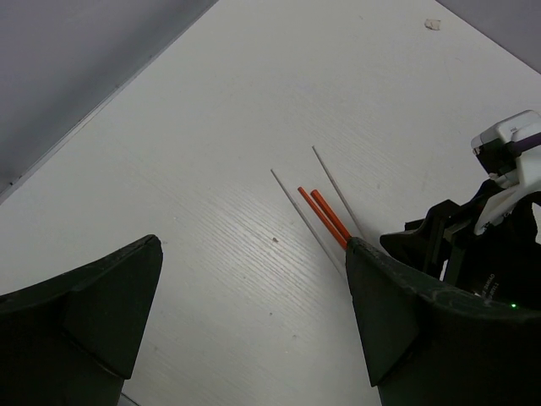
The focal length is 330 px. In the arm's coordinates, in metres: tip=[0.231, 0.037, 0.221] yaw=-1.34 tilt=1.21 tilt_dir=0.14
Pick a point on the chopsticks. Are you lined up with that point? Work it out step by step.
Chopsticks: at (326, 217)
Where the gripper would land, going straight down: (215, 284)
Offset right in the picture ≈ 0.127 m
Offset up in the picture ≈ 0.080 m
Picture right, in the arm's axes = (cos(yaw), sin(yaw)) = (cos(-1.34), sin(-1.34)) = (0.229, -0.973)
Picture up, in the arm's axes = (-sin(yaw), cos(yaw)) = (0.973, 0.229)
Move = offset right × picture right + offset up × picture up = 0.127 × (0.229, -0.973) + 0.080 × (0.973, 0.229) = (0.107, -0.105) m
Target = tip + move = (0.231, 0.037) + (0.107, -0.105) = (0.338, -0.068) m
Length of the move = √(0.107² + (-0.105)²) = 0.150 m
Lined up (within 0.02 m)? 0.150 ≥ 0.02, so no
